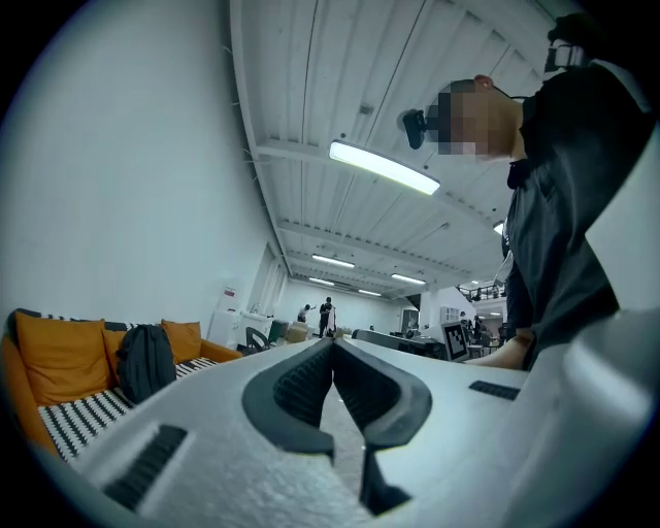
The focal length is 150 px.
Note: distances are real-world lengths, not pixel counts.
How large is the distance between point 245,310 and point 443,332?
12.344ft

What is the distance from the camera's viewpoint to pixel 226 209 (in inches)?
63.27

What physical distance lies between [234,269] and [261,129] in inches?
75.55

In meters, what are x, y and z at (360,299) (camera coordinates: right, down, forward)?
(1.057, 1.252, 5.470)

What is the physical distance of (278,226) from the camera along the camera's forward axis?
3.208 meters

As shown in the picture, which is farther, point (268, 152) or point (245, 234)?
point (245, 234)

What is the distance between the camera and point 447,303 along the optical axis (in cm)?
498.6

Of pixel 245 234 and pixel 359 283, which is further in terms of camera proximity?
pixel 359 283

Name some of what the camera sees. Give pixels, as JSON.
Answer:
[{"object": "backpack", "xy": [143, 361]}]

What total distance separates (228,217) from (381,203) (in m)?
2.153

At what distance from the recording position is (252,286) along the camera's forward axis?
2944 millimetres

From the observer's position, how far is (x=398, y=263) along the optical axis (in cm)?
407.7

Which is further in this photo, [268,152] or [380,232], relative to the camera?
[380,232]

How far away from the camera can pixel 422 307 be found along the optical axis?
504.7 centimetres

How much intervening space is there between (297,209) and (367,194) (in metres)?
1.352

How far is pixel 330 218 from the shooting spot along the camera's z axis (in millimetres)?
2883

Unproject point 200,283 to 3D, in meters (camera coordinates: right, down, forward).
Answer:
(-1.423, 0.200, 1.411)

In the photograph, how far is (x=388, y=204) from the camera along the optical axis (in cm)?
224.6
